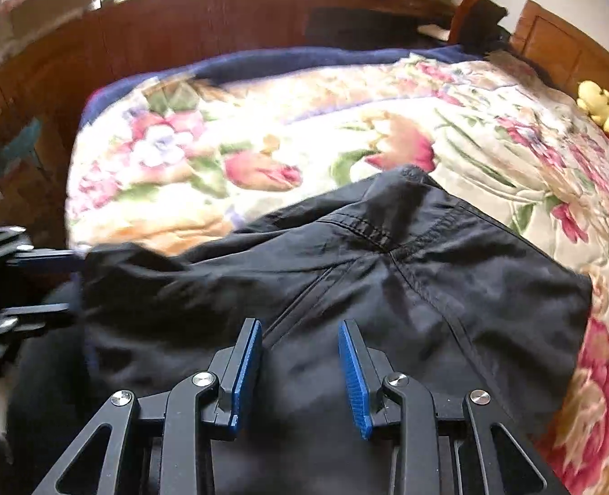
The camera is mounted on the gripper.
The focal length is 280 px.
**Quick one: depth of the spot at (x=488, y=143)?**
369 millimetres

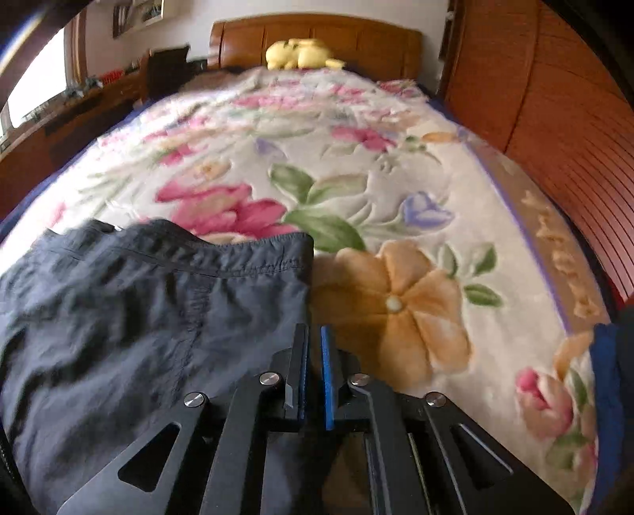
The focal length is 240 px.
**Quick one: depth of the spot at (x=235, y=295)?**
192 millimetres

